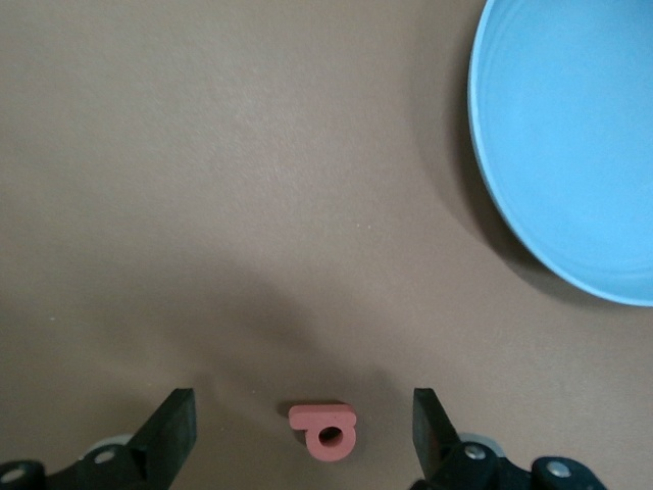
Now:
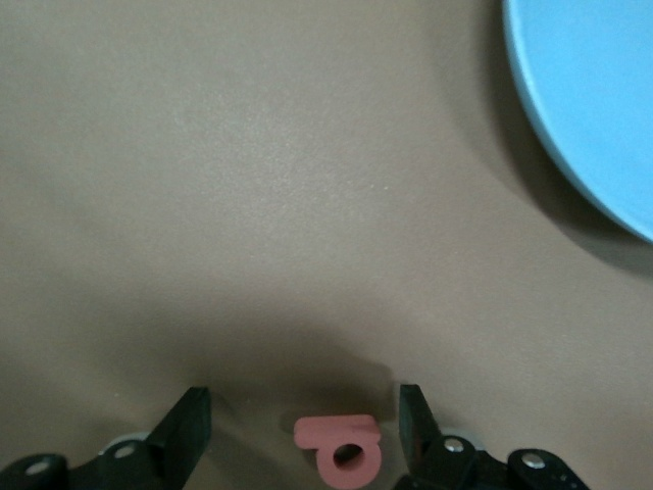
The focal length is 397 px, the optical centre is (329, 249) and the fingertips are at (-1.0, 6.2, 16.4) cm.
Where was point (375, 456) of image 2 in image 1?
[351, 437]
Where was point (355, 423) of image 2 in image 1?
[336, 410]
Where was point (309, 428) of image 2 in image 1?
[301, 413]
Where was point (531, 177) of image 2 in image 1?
[485, 222]
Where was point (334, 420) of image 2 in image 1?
[320, 408]
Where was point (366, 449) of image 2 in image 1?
[345, 431]
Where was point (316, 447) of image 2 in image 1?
[306, 428]
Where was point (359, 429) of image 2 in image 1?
[339, 415]
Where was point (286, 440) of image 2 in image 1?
[281, 421]
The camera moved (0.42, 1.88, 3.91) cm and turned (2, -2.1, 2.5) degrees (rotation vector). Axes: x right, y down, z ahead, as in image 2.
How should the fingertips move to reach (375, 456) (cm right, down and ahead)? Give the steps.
In image 1: (351, 437)
Lens distortion: small
With the camera's turn undone = (351, 437) rotated by (-2, 2.1, -2.5) degrees = (375, 453)
Disparity in y = 453 - 456 = -3 px, too small to triangulate
Depth ≈ 14.5 cm
Right of the camera = (x - centre x) · depth / focal length = (375 - 329) · 14.5 / 397 = 1.7 cm
Down from the camera = (y - centre y) · depth / focal length = (456 - 249) · 14.5 / 397 = 7.6 cm
From the fingertips = (right, down, depth) - fingertips = (1.7, 7.6, 14.5) - (-1.0, 6.2, 16.4) = (2.7, 1.4, -1.9) cm
Between the fingers? maybe
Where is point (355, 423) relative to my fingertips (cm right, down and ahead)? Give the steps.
In image 1: (336, 410)
Lens distortion: small
With the camera's turn undone = (336, 410) rotated by (-2, 2.1, -2.5) degrees = (358, 426)
Disparity in x = 358 - 355 = 3 px, too small to triangulate
Depth ≈ 14.7 cm
Right of the camera = (x - centre x) · depth / focal length = (355 - 329) · 14.7 / 397 = 1.0 cm
Down from the camera = (y - centre y) · depth / focal length = (423 - 249) · 14.7 / 397 = 6.4 cm
From the fingertips = (right, down, depth) - fingertips = (1.0, 6.4, 14.7) - (-1.0, 6.2, 16.4) = (2.0, 0.2, -1.7) cm
Between the fingers? yes
